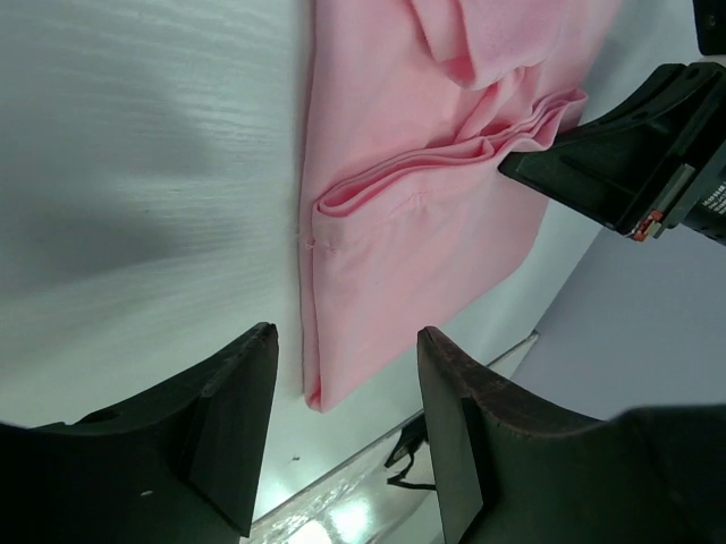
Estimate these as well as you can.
From the camera's point of view, is pixel x=19, y=41 more than 50 millimetres away? (yes/no)

Yes.

From the camera's point of view, is pixel x=486, y=115 more than 500 millimetres away? (yes/no)

No.

From the camera's point of view, is pixel x=609, y=375 more than 400 millimetres away? (yes/no)

Yes.

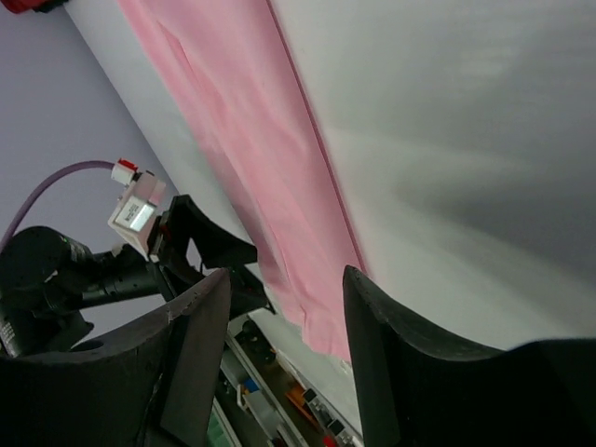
From the camera's point of view, is pixel x=395, y=185 more than 70 millimetres away? (yes/no)

Yes.

From the camera's point of view, is pixel x=49, y=259 more than 100 millimetres away? (yes/no)

Yes.

From the camera's point of view, is pixel x=142, y=187 more than 480 millimetres away? (yes/no)

No.

